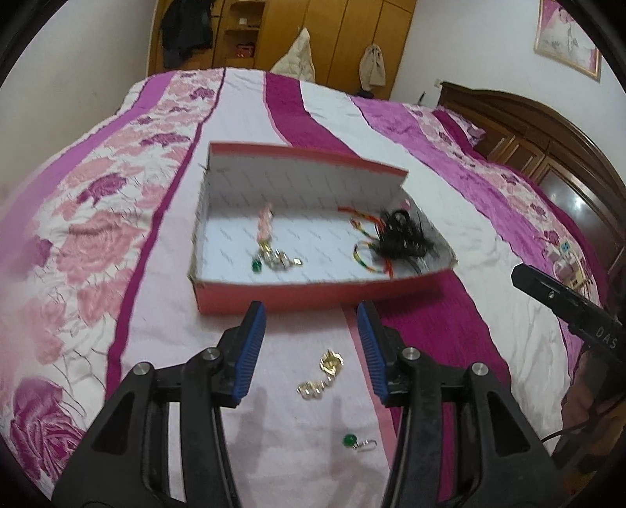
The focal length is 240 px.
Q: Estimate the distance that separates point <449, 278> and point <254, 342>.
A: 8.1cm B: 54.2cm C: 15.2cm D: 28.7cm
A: D
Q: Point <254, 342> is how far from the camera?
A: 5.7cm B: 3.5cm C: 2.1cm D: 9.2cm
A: D
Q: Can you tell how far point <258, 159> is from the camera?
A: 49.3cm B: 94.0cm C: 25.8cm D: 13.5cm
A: C
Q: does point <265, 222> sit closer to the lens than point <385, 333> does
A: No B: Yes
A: A
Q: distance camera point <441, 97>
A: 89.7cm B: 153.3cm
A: B
